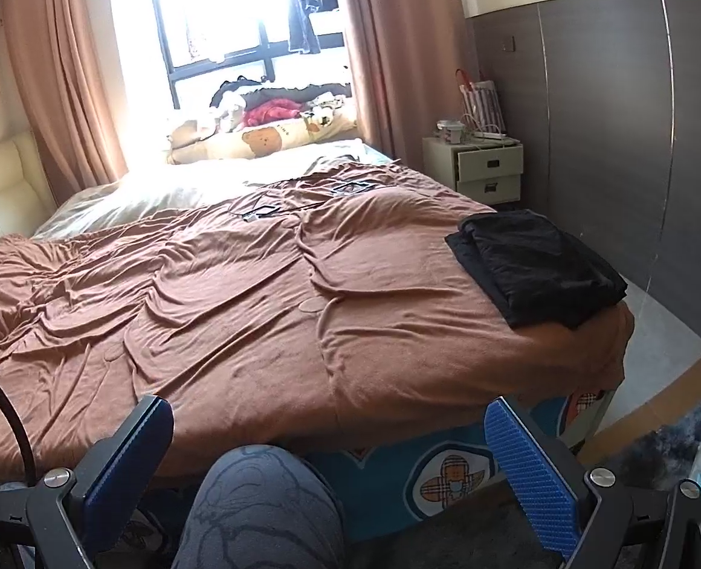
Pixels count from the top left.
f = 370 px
Please compute the straight-line distance between pixel <383, 418> and pixel <8, 267>. Answer in cm.
Answer: My estimate is 98.1 centimeters.
Guess how far pixel <383, 418> is from the lens. Answer in cm.
Answer: Estimated at 36.9 centimeters.
What's the distance from my viewpoint to pixel <471, 365> in cm?
Answer: Approximately 39.3 centimeters.
